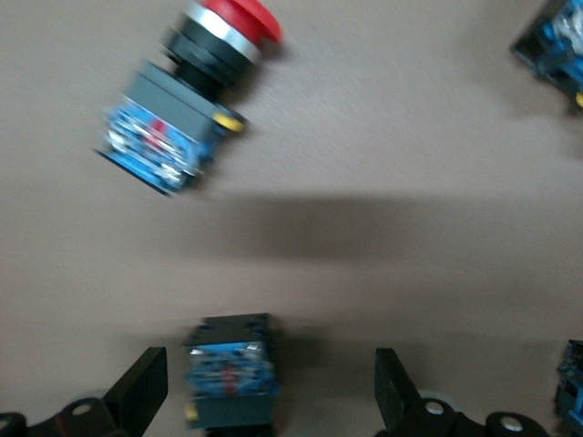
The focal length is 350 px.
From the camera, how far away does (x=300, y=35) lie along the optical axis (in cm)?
14.5

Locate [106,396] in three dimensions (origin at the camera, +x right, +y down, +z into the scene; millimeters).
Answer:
(-62, 57, 115)

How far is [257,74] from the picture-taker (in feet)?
0.487

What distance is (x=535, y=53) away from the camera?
13.8 centimetres

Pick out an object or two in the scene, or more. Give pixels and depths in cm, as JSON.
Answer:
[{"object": "switch block", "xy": [230, 371], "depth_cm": 14.7}]

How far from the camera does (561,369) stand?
17.5 cm

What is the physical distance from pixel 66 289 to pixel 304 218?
0.122m

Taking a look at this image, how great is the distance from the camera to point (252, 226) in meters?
0.162

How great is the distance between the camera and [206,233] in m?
0.164

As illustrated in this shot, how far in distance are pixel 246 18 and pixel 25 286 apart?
0.533ft

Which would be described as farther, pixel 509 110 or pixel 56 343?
pixel 56 343

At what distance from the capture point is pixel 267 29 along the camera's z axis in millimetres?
126

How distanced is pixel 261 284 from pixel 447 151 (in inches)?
4.08

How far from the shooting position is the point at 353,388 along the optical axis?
0.589 ft

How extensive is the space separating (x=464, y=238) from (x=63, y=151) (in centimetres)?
18.7

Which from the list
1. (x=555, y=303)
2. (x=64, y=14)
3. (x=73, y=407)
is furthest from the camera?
(x=555, y=303)

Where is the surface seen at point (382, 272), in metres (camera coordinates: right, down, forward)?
(0.041, 0.024, 0.166)

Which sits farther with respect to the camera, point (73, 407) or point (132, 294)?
point (132, 294)
